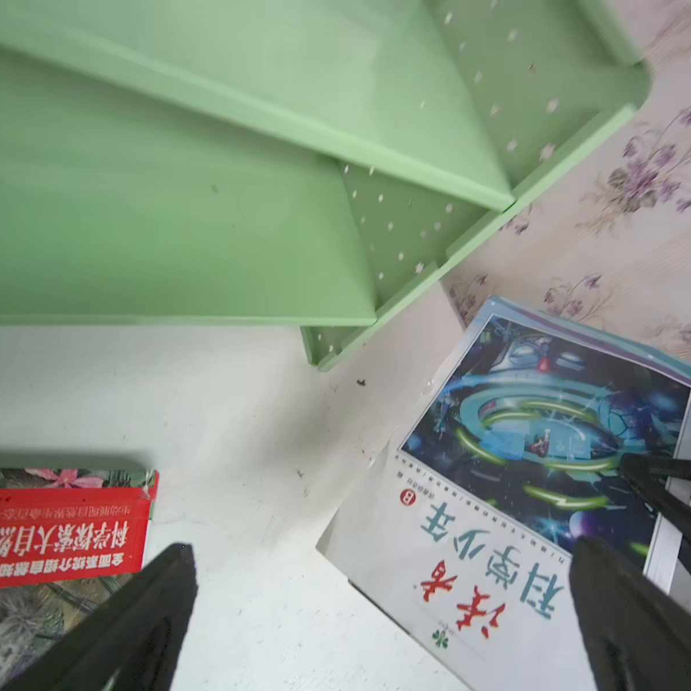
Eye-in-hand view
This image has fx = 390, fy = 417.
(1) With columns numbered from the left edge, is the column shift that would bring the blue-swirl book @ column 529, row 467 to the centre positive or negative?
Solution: negative
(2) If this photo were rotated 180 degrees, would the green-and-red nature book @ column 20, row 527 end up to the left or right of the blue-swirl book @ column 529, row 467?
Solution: right
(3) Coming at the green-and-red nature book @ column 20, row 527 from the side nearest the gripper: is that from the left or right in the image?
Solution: right
